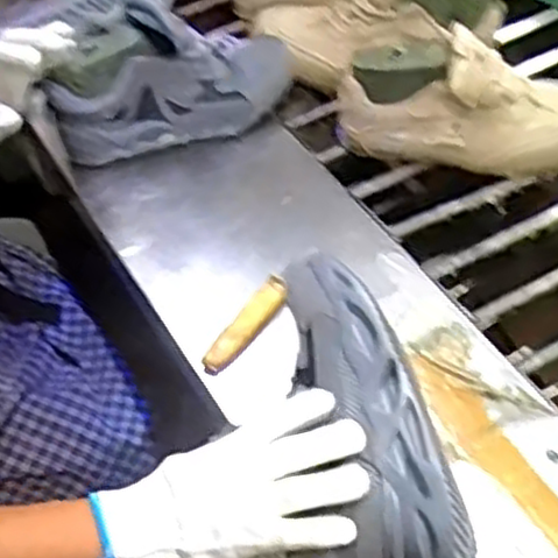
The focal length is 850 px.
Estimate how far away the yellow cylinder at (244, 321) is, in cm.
77.6
